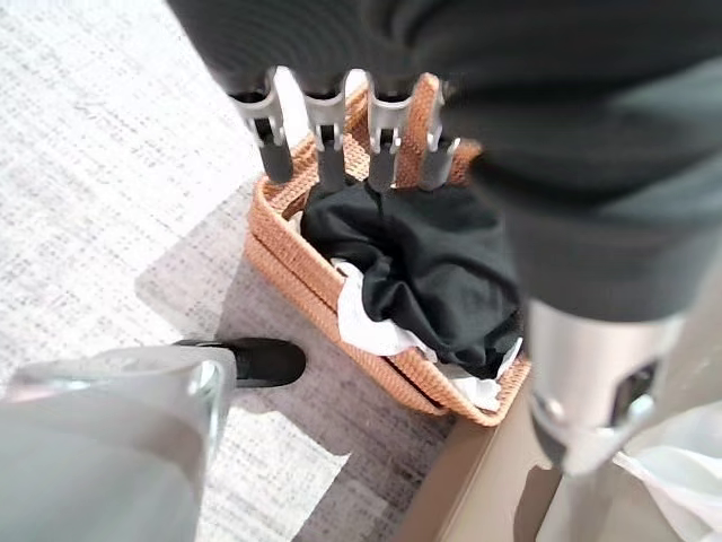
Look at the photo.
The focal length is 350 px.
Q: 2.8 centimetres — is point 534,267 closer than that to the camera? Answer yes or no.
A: No.
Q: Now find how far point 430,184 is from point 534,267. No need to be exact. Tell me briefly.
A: About 12 centimetres, straight-line.
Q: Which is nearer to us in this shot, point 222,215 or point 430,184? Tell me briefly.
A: Going with point 430,184.
